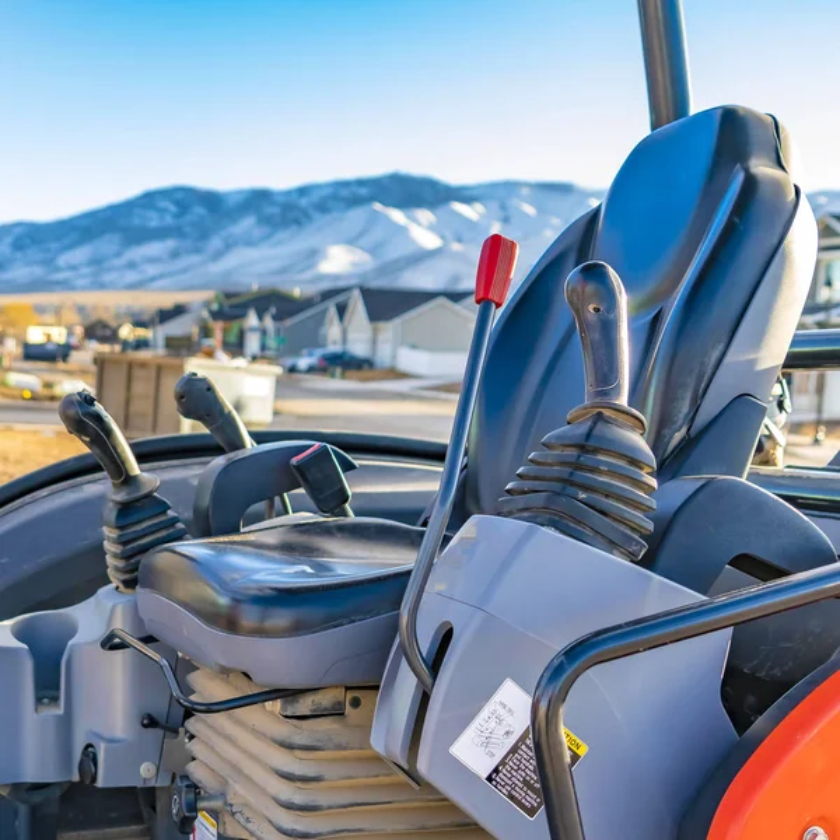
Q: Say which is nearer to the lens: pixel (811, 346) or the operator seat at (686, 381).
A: The operator seat at (686, 381)
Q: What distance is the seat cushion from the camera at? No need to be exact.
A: 2.0 m
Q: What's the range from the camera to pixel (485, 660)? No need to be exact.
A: 1.7 m
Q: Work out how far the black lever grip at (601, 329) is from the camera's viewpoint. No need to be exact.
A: 1.7 m
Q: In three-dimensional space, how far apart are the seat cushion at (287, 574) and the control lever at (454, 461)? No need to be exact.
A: 0.3 m
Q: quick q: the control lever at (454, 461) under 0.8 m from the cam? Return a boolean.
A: False
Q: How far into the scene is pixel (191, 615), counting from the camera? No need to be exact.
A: 2.0 m
